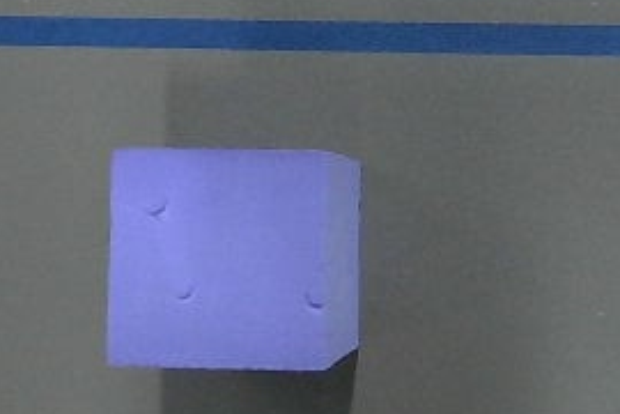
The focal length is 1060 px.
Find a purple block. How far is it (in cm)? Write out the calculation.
Pixel: (235, 267)
Edge pixels: (232, 366), (235, 150)
Apparent size = √((235 − 232)² + (366 − 150)²) = 216 px
True size ≈ 5.9 cm
Distance from the camera = focal length × true size / apparent size = 1060 × 5.9 / 216 = 29.0 cm
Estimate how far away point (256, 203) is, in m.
0.29
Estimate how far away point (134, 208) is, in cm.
29.3
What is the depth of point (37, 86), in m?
0.36
